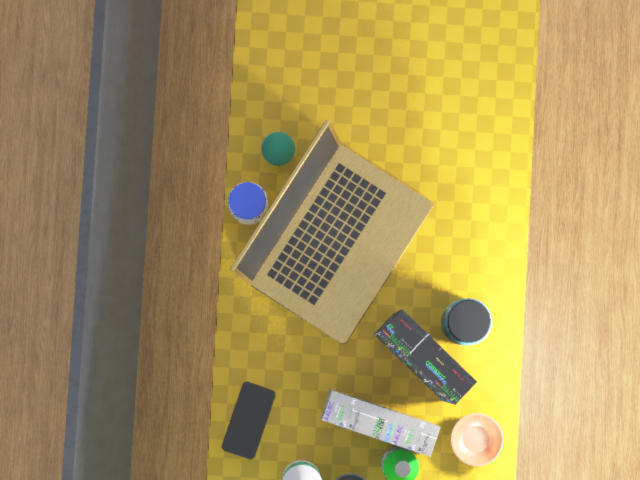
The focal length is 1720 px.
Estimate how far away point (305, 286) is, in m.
3.379
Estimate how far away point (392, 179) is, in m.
3.397
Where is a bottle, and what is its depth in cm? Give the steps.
Pixel: (399, 464)
Edges: (381, 463), (418, 463)
Size in the image = 418 − 381 = 37 px
Real size ≈ 7.0 cm
Distance = focal length × real size ÷ size in the image = 1720 × 7.0 ÷ 37 = 325.4 cm
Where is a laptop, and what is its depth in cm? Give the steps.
Pixel: (332, 236)
Edges: (286, 308), (377, 167)
Size in the image = √((377 − 286)² + (308 − 167)²) = 168 px
Real size ≈ 33.1 cm
Distance = focal length × real size ÷ size in the image = 1720 × 33.1 ÷ 168 = 338.9 cm
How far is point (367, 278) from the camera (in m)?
3.383
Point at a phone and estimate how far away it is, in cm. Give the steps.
Pixel: (248, 420)
Edges: (237, 454), (259, 386)
Size in the image = √((259 − 237)² + (454 − 386)²) = 71 px
Real size ≈ 13.8 cm
Distance = focal length × real size ÷ size in the image = 1720 × 13.8 ÷ 71 = 334.3 cm
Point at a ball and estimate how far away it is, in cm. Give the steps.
Pixel: (278, 148)
Edges: (261, 149), (294, 149)
Size in the image = 294 − 261 = 33 px
Real size ≈ 6.4 cm
Distance = focal length × real size ÷ size in the image = 1720 × 6.4 ÷ 33 = 333.6 cm
